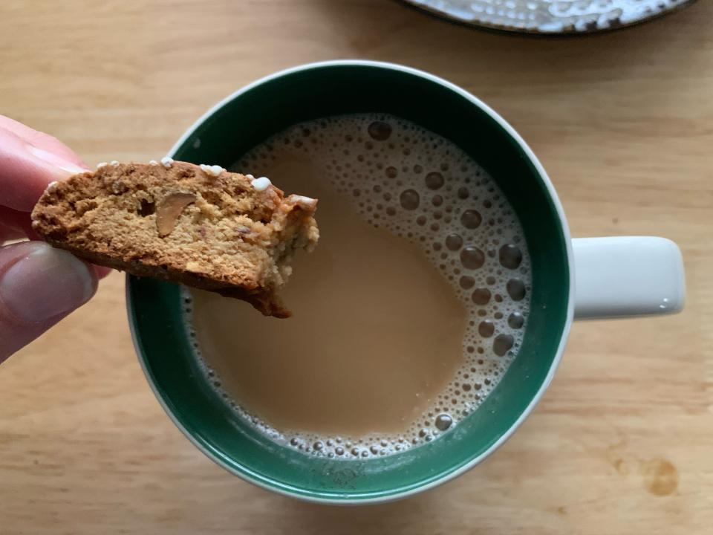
From this vantage point, how far off is the green and white mug? Answer in millimeters. -> Approximately 215 mm.
Is point (610,183) or is the mug rim the farther one from the camera? -> Point (610,183).
Estimate the camera's range to point (122,112). Answer in millimeters. -> Approximately 246 mm.
How far off is the mug handle from whoever took this picture? Answer in millimeters. -> Approximately 205 mm.
Distance of point (645,36) from the lens? Answer in millimeters. -> Approximately 247 mm.
How far away from the viewer does point (637,195) sit? Answer in millimeters. -> Approximately 243 mm.
